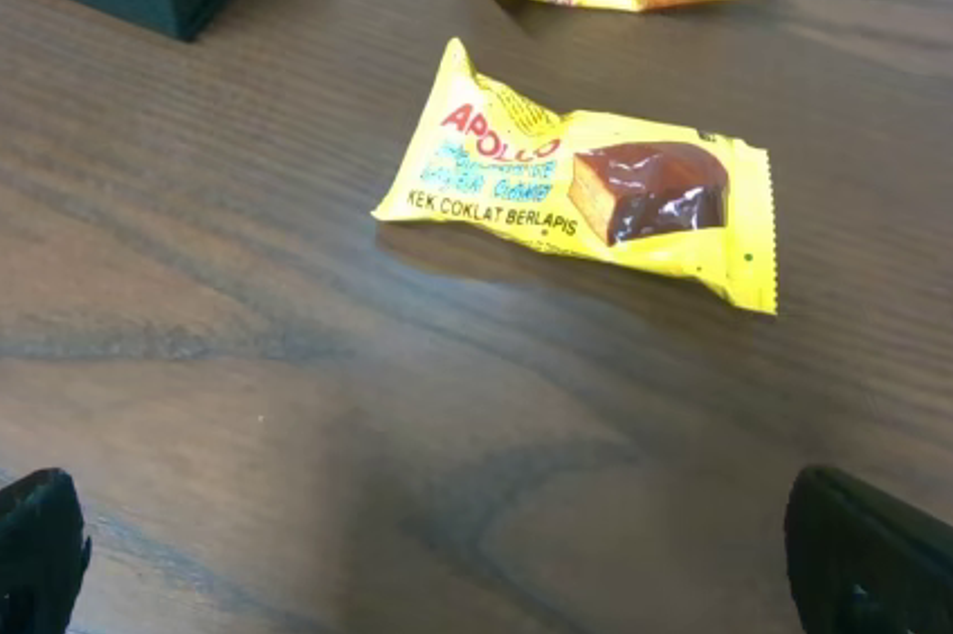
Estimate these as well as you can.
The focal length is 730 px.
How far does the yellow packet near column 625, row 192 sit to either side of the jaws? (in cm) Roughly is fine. Right 5 centimeters.
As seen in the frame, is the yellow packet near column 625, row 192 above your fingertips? Yes.
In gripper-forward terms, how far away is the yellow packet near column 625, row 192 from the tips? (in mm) 113 millimeters.
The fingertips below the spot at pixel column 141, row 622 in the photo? No.
